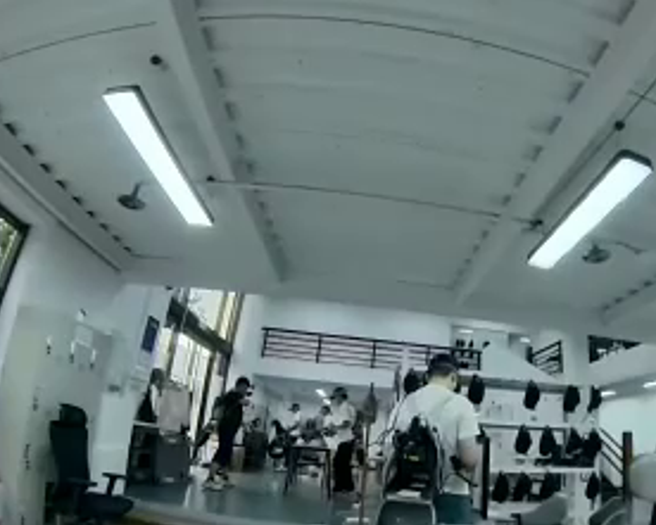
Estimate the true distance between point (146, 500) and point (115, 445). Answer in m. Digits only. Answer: 0.62
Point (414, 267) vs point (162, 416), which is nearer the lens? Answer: point (414, 267)
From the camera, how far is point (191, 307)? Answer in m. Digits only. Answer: 4.89
